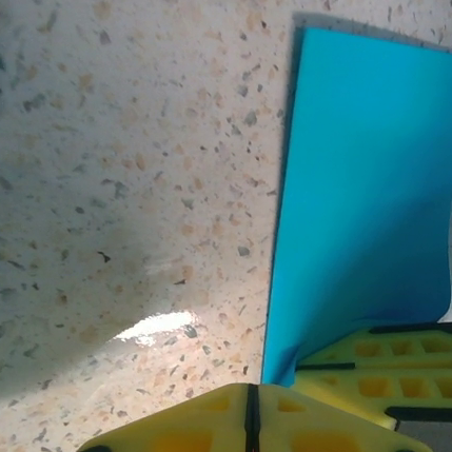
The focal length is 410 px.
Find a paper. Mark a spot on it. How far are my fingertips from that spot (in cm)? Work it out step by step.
Where the fingertips would meet: pixel (253, 403), depth ~ 9.3 cm
Paper: pixel (385, 107), depth ~ 12.6 cm
Forward = object depth - fingertip depth = 12.6 - 9.3 = 3.3 cm
Right of the fingertips ~ 4.1 cm
Down from the fingertips ~ -7.9 cm
Total distance = sqrt(forward**2 + right**2 + down**2) = sqrt(3.3**2 + 4.1**2 + (-7.9)**2) = 9.5 cm
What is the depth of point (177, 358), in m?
0.11
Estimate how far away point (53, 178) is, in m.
0.08
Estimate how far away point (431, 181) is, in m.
0.15
